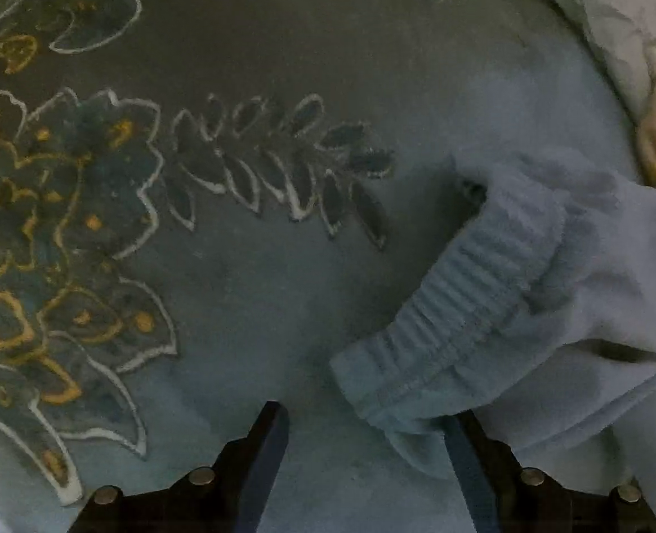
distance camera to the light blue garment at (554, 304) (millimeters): 80
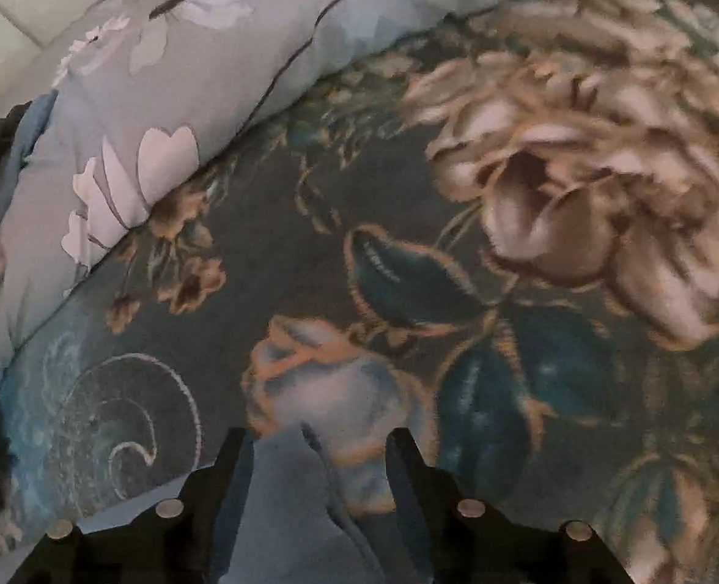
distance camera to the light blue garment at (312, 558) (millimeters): 115
